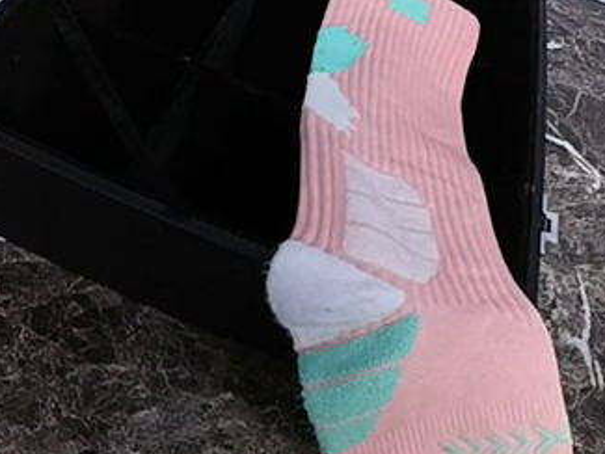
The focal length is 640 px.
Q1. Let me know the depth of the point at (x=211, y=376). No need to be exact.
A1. ~262 mm

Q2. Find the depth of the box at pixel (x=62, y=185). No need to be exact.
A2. ~211 mm

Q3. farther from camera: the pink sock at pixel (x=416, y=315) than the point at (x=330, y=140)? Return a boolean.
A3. false

